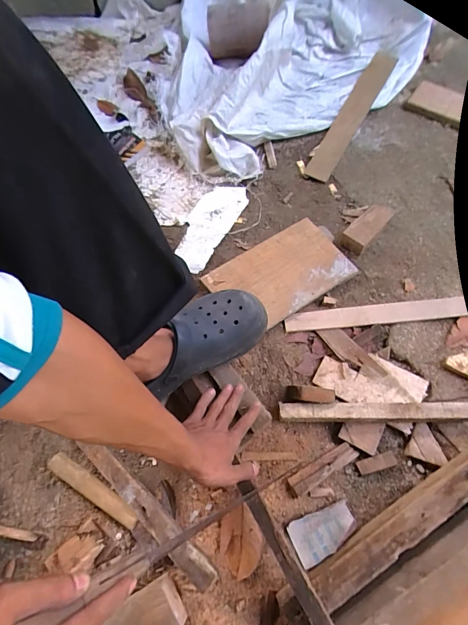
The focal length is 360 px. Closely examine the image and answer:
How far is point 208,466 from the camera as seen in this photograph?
1.394 feet

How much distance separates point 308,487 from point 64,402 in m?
0.42

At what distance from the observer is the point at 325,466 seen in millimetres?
560

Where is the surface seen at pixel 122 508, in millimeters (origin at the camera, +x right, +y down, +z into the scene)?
(-167, 295, 535)

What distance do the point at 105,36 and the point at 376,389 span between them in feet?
4.28

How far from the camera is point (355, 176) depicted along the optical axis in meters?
0.84

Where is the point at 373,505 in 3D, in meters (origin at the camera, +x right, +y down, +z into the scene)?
(0.218, 0.302, 0.556)

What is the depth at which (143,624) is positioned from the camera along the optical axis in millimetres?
460

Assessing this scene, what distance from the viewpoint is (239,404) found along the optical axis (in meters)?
0.55

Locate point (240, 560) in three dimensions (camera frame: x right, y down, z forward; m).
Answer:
(0.009, 0.357, 0.513)

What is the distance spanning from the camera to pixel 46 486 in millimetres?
573

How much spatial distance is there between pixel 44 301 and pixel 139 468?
0.43 metres

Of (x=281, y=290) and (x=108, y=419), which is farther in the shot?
(x=281, y=290)

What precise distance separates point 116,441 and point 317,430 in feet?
1.30

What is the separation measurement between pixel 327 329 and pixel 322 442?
0.20 m

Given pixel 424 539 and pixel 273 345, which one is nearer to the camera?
pixel 424 539

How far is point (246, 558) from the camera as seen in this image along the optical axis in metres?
0.51

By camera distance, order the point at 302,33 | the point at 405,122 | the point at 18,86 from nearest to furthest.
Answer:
the point at 18,86 → the point at 405,122 → the point at 302,33

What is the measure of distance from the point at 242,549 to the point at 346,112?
976mm

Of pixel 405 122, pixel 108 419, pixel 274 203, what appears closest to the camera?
pixel 108 419

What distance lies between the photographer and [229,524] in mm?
529

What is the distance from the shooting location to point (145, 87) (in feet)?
3.23
